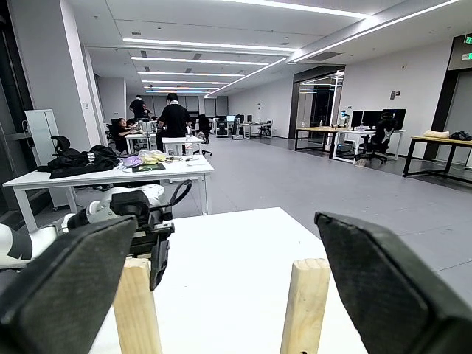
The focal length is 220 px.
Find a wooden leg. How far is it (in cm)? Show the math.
Location: (310, 273)
Edges: (287, 304), (324, 309)
Size in the image = sqrt((324 - 287)^2 + (309 - 304)^2) = 37 px
Real size ≈ 3.5 cm
Depth = focal length * real size / size in the image = 220 * 3.5 / 37 = 20.8 cm
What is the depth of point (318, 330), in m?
0.226
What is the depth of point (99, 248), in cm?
7.1
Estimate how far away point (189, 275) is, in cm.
55.5
